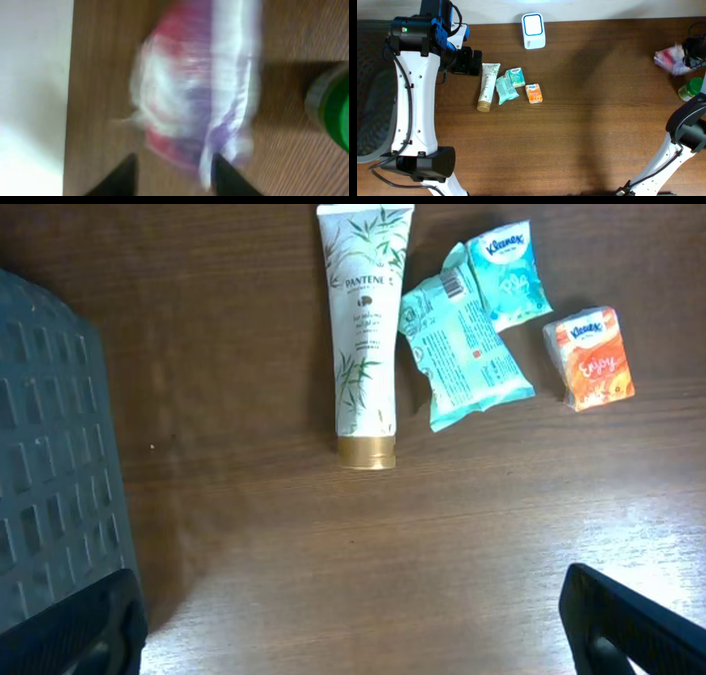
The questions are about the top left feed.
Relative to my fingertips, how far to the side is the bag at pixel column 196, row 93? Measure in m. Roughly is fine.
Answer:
The horizontal offset in the image from the tool tip to the bag at pixel column 196, row 93 is 0.03 m to the right.
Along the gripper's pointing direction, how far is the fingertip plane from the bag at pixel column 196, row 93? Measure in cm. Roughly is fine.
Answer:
To be level with the bag at pixel column 196, row 93, the gripper must still advance 13 cm.
